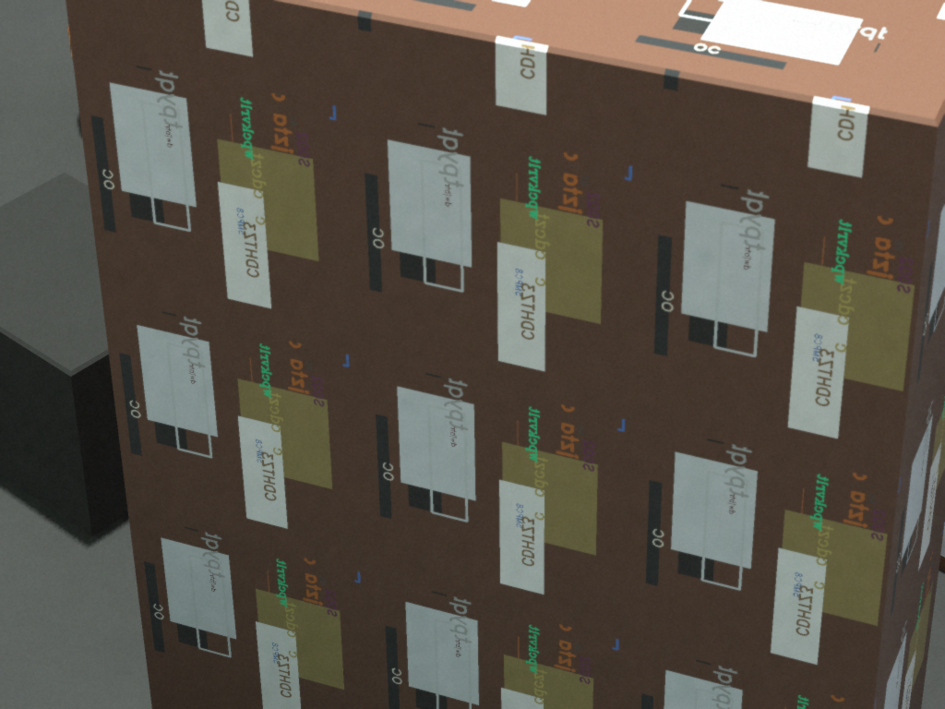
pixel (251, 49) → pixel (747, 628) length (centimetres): 14.6
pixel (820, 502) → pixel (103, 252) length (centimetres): 14.7
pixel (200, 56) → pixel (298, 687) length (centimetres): 15.5
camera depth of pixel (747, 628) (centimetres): 50.5
